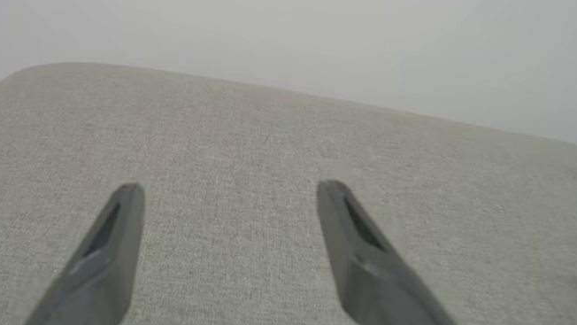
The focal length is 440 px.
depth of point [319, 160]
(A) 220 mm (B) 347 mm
B
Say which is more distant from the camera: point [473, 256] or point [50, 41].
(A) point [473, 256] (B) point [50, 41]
B
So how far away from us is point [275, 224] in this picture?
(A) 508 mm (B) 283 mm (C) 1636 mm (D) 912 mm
B
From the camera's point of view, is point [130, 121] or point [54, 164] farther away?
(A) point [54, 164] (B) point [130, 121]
B
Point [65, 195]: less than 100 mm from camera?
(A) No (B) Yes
A
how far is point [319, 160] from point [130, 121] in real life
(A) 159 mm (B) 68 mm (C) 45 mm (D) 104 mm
A
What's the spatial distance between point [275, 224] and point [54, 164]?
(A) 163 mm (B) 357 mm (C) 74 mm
A
